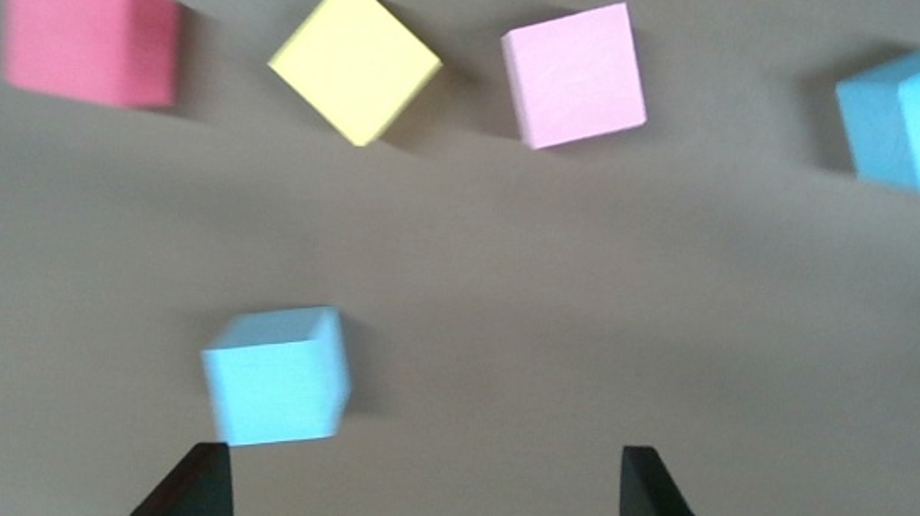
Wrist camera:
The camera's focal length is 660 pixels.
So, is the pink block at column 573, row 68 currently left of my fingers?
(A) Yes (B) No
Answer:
(B) No
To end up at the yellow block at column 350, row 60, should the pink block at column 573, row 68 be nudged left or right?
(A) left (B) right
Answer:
(A) left
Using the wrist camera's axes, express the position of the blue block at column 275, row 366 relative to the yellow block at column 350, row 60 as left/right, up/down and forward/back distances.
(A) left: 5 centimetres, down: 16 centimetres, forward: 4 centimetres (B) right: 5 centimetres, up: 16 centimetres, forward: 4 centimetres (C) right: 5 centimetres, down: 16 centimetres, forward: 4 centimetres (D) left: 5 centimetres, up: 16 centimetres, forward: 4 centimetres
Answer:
(A) left: 5 centimetres, down: 16 centimetres, forward: 4 centimetres
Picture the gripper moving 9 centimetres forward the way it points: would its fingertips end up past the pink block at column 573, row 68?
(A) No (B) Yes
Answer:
(A) No
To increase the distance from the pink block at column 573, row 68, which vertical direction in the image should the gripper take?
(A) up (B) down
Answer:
(B) down
